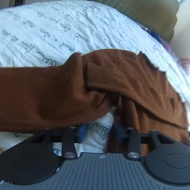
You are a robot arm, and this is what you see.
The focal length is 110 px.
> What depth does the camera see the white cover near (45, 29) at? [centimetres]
Estimated at 21.5 cm.
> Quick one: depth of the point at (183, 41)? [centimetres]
It's roughly 152.5 cm from the lens.
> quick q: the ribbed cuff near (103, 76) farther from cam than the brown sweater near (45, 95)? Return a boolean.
true
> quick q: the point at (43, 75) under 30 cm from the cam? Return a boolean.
true
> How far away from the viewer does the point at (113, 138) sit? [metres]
About 0.162 m from the camera.
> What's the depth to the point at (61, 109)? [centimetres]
I'd say 13.7 cm.
